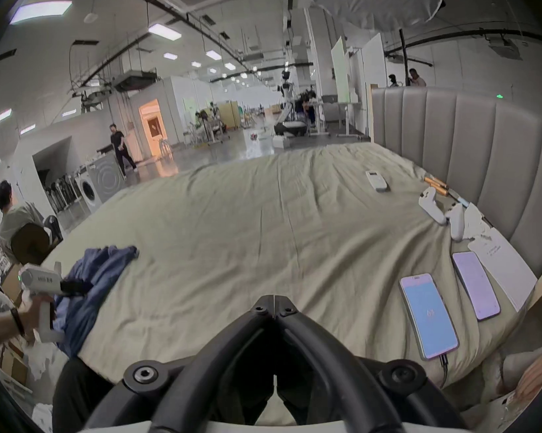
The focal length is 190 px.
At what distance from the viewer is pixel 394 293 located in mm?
250

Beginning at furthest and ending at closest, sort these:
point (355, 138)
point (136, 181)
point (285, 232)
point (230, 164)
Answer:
point (136, 181)
point (355, 138)
point (230, 164)
point (285, 232)

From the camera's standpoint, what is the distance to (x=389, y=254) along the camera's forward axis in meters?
0.319

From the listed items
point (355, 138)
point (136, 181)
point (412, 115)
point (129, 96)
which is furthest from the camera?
point (129, 96)

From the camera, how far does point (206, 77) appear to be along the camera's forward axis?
5950mm

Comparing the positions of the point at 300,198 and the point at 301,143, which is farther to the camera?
the point at 301,143

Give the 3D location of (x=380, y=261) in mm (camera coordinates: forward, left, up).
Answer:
(312, -209, -85)

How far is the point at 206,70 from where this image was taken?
578.7 centimetres

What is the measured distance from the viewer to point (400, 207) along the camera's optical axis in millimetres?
435

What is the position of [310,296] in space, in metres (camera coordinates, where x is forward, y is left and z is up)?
(0.286, -0.065, -0.133)

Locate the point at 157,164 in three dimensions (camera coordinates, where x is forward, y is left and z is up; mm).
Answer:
(4838, 3396, 1566)

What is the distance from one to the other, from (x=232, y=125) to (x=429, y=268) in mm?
7715

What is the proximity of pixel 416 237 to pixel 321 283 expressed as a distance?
249mm

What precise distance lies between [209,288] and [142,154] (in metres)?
8.461

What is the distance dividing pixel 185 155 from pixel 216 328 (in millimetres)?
5438

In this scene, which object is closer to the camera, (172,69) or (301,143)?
(301,143)

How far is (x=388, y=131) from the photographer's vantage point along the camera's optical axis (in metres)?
0.781

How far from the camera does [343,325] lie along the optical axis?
23.1cm

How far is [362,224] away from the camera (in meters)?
0.409

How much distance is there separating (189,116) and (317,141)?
563.5 centimetres

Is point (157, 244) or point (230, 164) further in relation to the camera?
point (230, 164)

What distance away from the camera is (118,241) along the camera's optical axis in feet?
1.752

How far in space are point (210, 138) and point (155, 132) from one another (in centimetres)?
255.9
